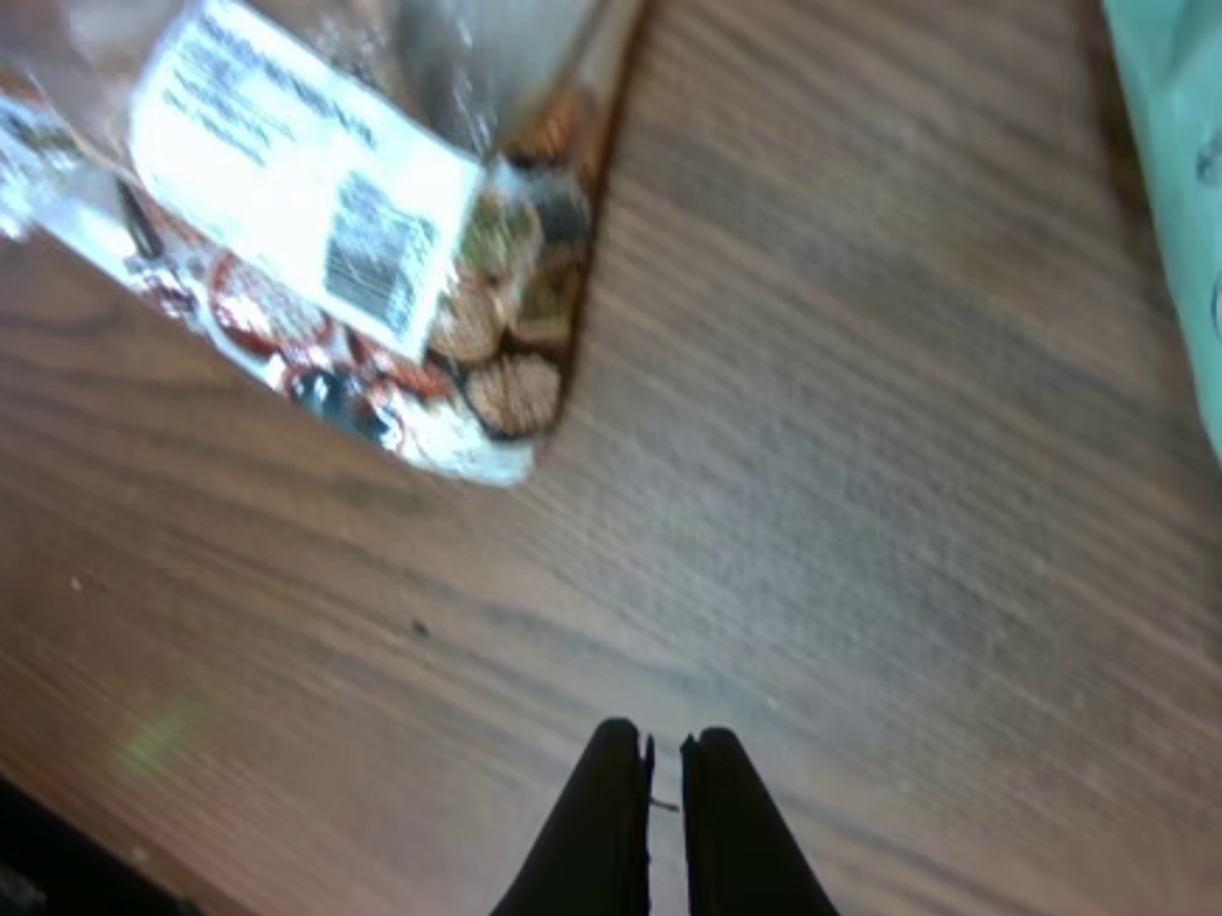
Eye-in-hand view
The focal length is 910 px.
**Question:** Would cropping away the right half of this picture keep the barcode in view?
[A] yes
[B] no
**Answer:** [A] yes

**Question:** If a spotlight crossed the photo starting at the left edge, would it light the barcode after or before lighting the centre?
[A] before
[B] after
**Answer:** [A] before

